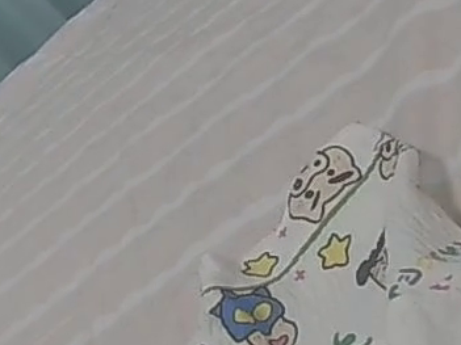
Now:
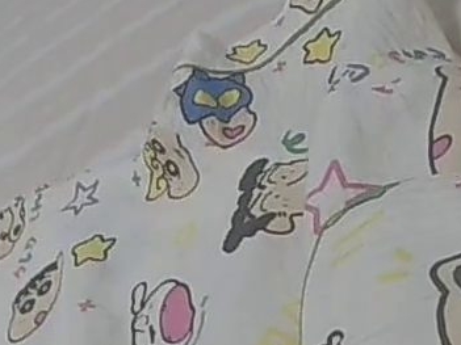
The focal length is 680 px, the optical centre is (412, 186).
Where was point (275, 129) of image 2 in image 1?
[321, 333]
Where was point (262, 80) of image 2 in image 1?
[286, 290]
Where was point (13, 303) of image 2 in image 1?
out of view
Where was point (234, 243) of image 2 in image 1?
out of view
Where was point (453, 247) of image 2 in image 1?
out of view
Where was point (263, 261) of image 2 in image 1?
out of view
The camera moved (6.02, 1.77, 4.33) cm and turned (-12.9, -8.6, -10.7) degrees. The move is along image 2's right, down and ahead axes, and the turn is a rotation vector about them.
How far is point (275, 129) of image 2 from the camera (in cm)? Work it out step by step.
Match in image 1: (321, 333)
Lens distortion: small
Corrected for the turn = (321, 333) rotated by (12.9, 8.6, 10.7) degrees = (413, 168)
Shift in x = 413 - 275 = 138 px
Pixels from centre = 413 - 412 = 1 px
Depth = (focal length * move right - pixels from centre * move ahead) / shift = (680 * 6.02 - 1 * 4.33) / 138 = (4093.6 - 4.33) / 138 = 4089.27 / 138 = 29.6 cm
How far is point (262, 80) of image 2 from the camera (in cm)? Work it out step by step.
Match in image 1: (286, 290)
Lens distortion: small
Corrected for the turn = (286, 290) rotated by (12.9, 8.6, 10.7) degrees = (387, 121)
Shift in x = 387 - 262 = 125 px
Pixels from centre = 387 - 412 = -25 px
Depth = (focal length * move right - pixels from centre * move ahead) / shift = (680 * 6.02 - (-25) * 4.33) / 125 = (4093.6 - (-108.25)) / 125 = 4201.85 / 125 = 33.6 cm
